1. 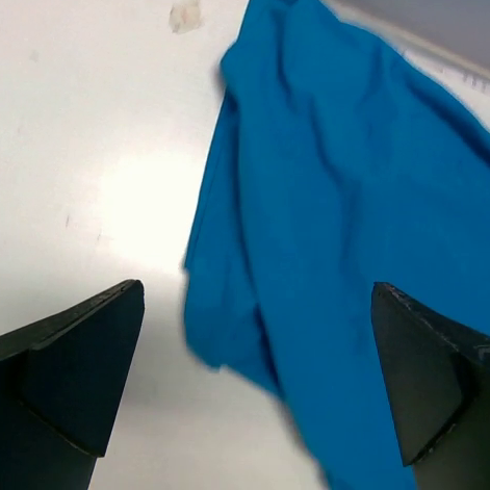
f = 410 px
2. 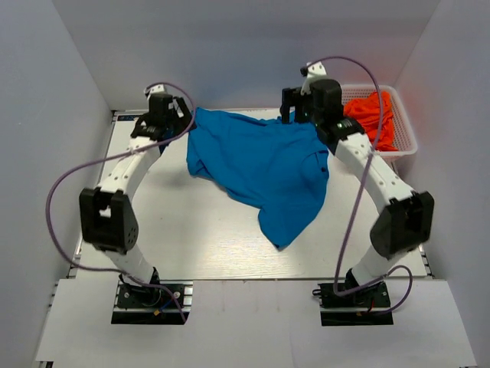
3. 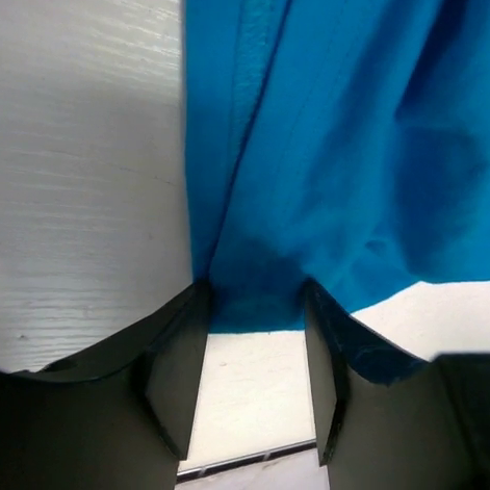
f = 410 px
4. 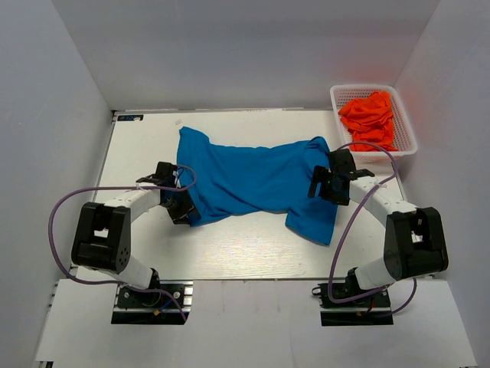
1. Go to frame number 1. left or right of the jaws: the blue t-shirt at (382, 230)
Right.
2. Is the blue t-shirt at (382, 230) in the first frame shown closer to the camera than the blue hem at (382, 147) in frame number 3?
No.
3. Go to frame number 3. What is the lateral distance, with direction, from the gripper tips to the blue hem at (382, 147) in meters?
0.038 m to the right.
